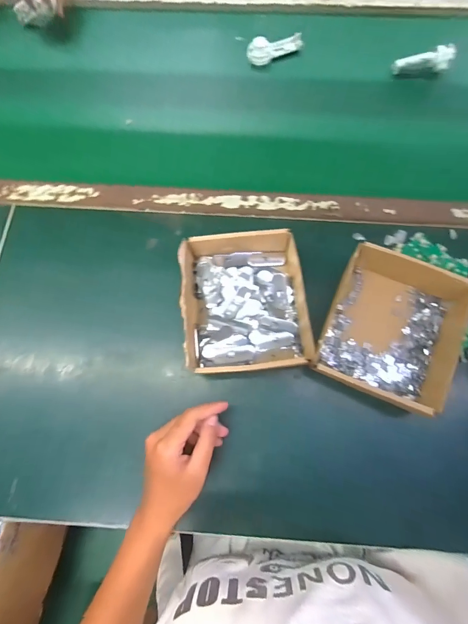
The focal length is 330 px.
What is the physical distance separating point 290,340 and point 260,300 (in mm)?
65

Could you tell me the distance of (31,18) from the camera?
60.3 cm

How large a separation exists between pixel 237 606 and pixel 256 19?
83.3cm

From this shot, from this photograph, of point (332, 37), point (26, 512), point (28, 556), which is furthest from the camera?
point (28, 556)

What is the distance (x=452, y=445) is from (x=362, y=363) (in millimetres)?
143

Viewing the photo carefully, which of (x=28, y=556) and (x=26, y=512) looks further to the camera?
(x=28, y=556)

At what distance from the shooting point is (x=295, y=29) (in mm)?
569

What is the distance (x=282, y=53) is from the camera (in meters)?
0.551

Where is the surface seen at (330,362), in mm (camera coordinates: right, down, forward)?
(120, 62, 404)

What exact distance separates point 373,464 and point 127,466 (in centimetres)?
31.0

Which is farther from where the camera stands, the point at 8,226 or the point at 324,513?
the point at 8,226

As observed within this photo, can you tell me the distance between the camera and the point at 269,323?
0.426 metres

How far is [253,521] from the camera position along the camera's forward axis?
0.435 metres

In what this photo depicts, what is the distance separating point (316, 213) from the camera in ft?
1.547

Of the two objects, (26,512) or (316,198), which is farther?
(316,198)

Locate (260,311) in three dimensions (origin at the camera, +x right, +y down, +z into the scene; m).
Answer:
(0.035, -0.001, 0.428)

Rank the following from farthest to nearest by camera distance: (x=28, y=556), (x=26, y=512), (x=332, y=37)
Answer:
1. (x=28, y=556)
2. (x=332, y=37)
3. (x=26, y=512)

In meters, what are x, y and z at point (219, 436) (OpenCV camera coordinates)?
(-0.015, 0.142, 0.377)

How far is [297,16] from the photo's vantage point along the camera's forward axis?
0.574 meters

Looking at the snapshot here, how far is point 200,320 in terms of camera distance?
16.58 inches

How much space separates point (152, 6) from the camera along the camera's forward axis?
0.615 m

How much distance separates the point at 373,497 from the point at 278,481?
0.401 feet

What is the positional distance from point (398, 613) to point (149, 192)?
0.541 meters
